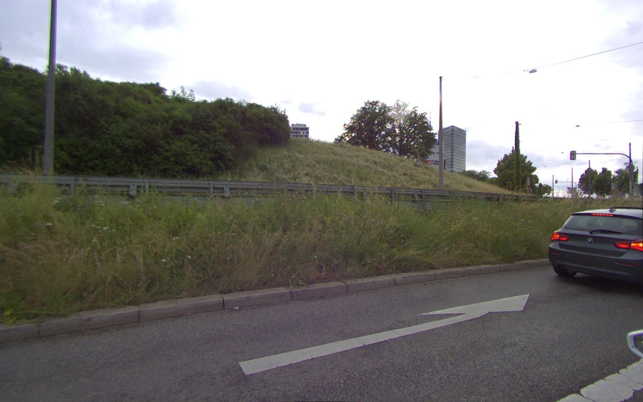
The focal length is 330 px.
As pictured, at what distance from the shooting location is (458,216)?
9055 mm

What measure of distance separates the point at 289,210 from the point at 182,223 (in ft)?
7.00

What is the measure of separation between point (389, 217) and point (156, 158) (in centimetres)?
1764

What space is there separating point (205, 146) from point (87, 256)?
19843 mm

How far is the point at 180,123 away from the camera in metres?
22.3

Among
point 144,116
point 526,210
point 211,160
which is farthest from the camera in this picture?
point 211,160

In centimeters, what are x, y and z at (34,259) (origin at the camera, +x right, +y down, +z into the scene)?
(-366, 68, 417)

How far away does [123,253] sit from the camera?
4.61m

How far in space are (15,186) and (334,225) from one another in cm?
628

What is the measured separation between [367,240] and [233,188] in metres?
3.59

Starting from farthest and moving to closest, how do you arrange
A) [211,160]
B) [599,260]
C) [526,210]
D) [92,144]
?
1. [211,160]
2. [92,144]
3. [526,210]
4. [599,260]

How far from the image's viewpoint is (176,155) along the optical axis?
21344mm

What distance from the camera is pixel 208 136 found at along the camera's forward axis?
76.7 ft

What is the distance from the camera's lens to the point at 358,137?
2051 inches

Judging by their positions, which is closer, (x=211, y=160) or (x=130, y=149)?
(x=130, y=149)

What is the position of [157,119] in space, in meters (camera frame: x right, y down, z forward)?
(-10.90, -5.28, 21.59)

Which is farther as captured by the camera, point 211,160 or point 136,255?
point 211,160

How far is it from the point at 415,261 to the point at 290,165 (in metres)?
22.3

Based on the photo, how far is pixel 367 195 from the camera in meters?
8.62

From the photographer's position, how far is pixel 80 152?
18778 millimetres

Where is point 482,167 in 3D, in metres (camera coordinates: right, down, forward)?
(35.73, -7.73, 74.45)

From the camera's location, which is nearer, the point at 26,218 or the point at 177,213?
the point at 26,218

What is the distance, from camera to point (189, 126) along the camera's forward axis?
23.6 metres
